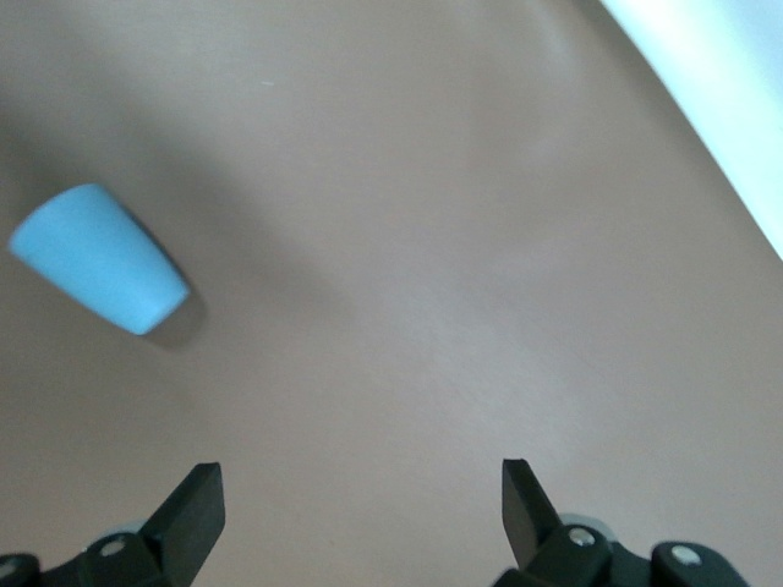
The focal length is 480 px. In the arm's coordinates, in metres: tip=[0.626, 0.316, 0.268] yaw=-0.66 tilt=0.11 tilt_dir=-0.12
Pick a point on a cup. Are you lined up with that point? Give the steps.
Cup: at (98, 257)
Going straight down, the gripper lands at: (352, 345)
Error right in the image ≈ -0.175 m
Error up in the image ≈ 0.079 m
Image right, in the arm's axes = (cos(yaw), sin(yaw)) = (cos(-0.66), sin(-0.66)) = (0.790, -0.613)
Image up, in the arm's axes = (-sin(yaw), cos(yaw)) = (0.613, 0.790)
Move = error right * image right + error up * image up = -0.175 * (0.790, -0.613) + 0.079 * (0.613, 0.790) = (-0.090, 0.170) m
New position = tip + move = (0.626, 0.316) + (-0.090, 0.170) = (0.536, 0.486) m
Length of the move = sqrt((-0.090)^2 + 0.170^2) = 0.192 m
Lined up (within 0.02 m)? 0.192 >= 0.02, so no
